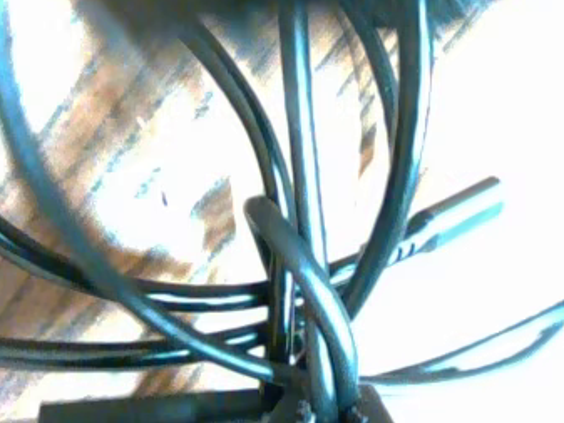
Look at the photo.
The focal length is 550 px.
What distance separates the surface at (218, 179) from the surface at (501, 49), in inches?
3.6 in

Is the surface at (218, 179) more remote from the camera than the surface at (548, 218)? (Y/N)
N

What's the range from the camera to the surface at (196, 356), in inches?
4.5 in

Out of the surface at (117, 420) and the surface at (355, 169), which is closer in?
the surface at (117, 420)

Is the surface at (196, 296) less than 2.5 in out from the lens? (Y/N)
N

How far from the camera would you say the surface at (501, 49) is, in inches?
6.0 in

